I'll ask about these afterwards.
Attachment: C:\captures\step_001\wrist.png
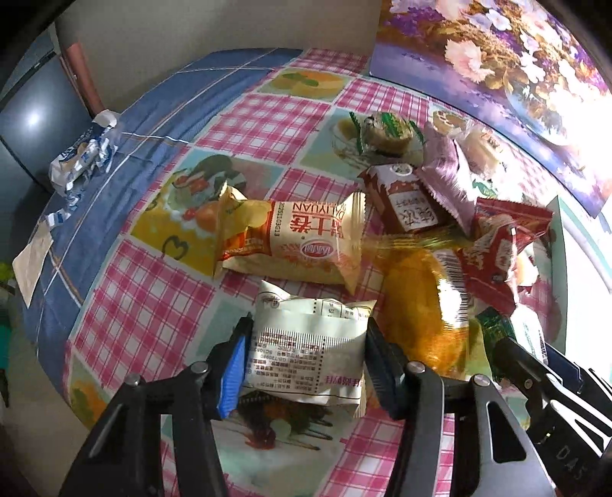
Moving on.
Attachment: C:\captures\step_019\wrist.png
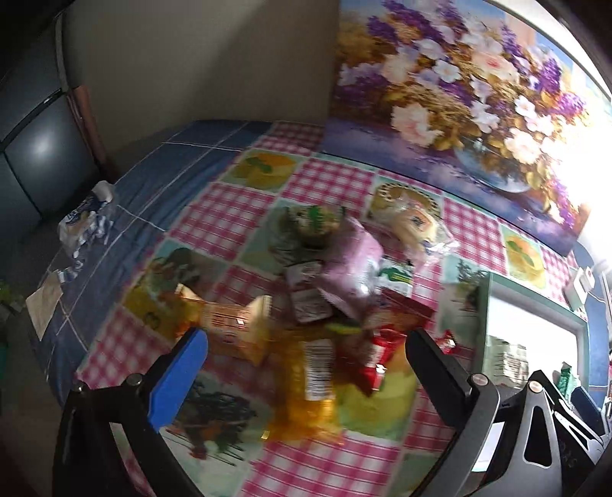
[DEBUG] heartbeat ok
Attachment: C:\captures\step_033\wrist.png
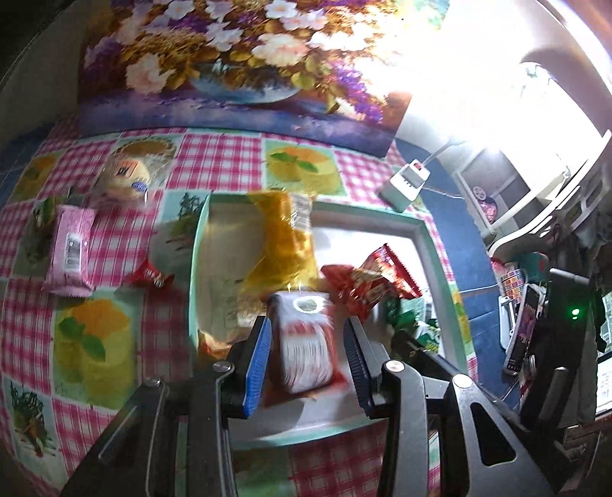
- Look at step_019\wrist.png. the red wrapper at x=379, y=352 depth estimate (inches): 6
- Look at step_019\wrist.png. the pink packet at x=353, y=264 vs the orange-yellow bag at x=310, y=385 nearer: orange-yellow bag
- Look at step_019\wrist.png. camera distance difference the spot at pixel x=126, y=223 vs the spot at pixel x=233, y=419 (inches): 6
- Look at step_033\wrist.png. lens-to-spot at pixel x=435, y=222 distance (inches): 15
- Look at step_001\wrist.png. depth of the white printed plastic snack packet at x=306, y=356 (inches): 4
